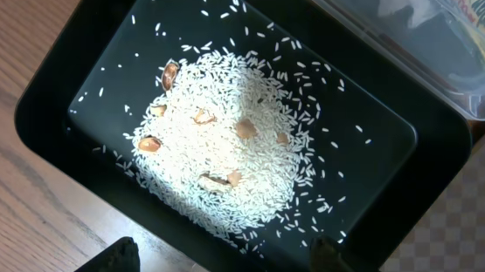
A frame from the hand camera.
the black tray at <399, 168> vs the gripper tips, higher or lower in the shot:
higher
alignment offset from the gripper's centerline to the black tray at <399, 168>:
right by 14.6 centimetres, down by 4.2 centimetres
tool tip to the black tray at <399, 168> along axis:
13.1 centimetres
